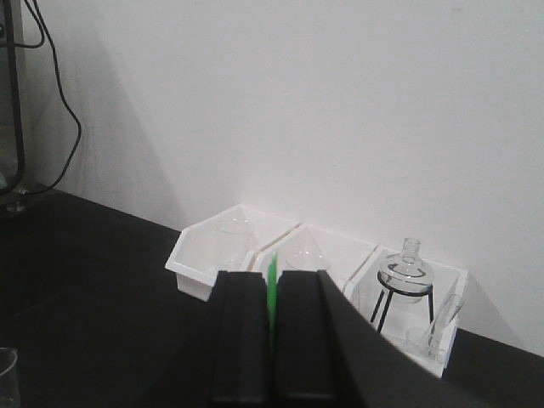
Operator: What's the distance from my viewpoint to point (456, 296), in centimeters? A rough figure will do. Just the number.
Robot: 63
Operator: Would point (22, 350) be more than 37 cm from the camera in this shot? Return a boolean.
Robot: true
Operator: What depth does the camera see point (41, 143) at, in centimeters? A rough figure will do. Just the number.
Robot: 124
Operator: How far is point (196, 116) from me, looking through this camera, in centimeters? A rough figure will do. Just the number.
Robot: 94
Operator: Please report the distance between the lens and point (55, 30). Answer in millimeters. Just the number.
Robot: 1101
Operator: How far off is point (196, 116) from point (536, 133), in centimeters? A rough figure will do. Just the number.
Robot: 65
